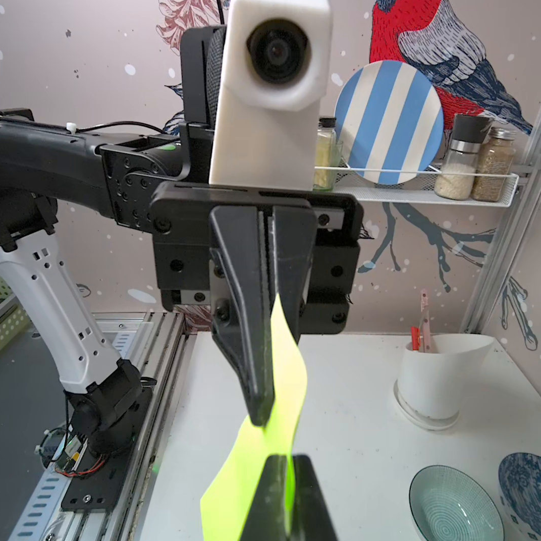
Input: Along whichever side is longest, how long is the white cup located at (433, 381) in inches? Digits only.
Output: 6.5
